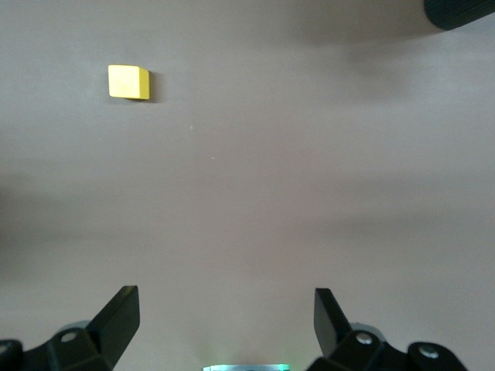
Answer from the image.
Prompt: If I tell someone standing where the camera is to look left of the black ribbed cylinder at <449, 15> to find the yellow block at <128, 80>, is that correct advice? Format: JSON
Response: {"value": "yes"}

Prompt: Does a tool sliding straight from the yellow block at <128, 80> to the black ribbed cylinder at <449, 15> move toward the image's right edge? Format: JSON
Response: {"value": "yes"}

